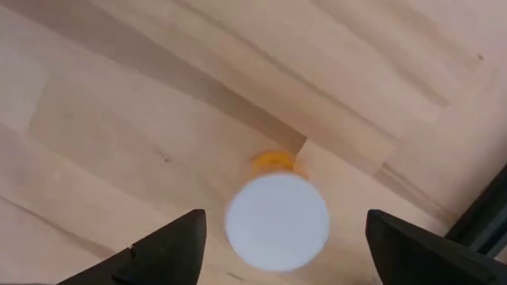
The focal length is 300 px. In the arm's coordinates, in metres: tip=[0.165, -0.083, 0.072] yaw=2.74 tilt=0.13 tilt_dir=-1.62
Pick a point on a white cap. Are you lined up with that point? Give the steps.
White cap: pixel (277, 212)
Spot straight below the gripper: (288, 200)
Error right in the picture ≈ -0.004 m
Error up in the picture ≈ -0.005 m
Picture right, in the arm's axes = (cos(yaw), sin(yaw)) = (cos(2.74), sin(2.74)) = (-0.920, 0.391)
Picture up, in the arm's axes = (-sin(yaw), cos(yaw)) = (-0.391, -0.920)
Move = error right × picture right + error up × picture up = -0.004 × (-0.920, 0.391) + (-0.005) × (-0.391, -0.920) = (0.006, 0.003) m
Target = tip + move = (0.165, -0.083) + (0.006, 0.003) = (0.171, -0.080) m
Distance to move = √(0.006² + 0.003²) = 0.007 m
Lined up (within 0.02 m)? 0.007 < 0.02, so yes
